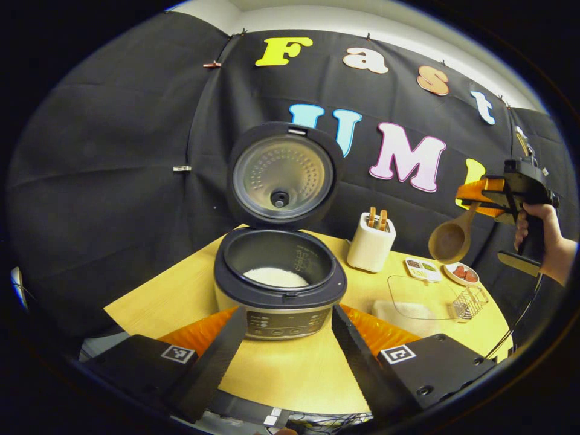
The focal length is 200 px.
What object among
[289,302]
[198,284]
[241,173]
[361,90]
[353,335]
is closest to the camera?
[353,335]

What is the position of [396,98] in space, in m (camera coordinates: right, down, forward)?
(0.494, -0.635, 0.635)

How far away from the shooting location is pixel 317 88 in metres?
0.713

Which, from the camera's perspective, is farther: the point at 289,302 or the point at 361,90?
the point at 361,90

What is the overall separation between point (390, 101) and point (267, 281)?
0.957m

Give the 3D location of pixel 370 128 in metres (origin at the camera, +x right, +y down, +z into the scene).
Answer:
(0.355, -0.449, 0.716)

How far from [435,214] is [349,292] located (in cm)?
62.6

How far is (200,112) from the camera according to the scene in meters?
0.795

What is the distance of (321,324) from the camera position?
272 millimetres

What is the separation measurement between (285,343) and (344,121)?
911mm

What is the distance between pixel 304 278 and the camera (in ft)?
1.415

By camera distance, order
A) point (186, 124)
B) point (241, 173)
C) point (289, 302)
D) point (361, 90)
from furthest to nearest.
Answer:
point (186, 124), point (361, 90), point (241, 173), point (289, 302)

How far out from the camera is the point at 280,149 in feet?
1.127

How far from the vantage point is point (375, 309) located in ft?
1.228

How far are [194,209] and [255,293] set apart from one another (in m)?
0.854

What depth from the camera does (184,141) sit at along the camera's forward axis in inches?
31.45

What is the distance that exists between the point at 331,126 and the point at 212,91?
2.243 feet

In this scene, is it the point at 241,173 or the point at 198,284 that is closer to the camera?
the point at 241,173

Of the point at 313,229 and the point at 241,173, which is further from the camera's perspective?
the point at 313,229

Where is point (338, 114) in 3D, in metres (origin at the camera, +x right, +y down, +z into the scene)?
(0.217, -0.526, 0.733)

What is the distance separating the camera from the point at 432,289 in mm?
483

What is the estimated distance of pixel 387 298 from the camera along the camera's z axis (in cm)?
44.9

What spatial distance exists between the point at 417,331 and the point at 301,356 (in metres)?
0.268
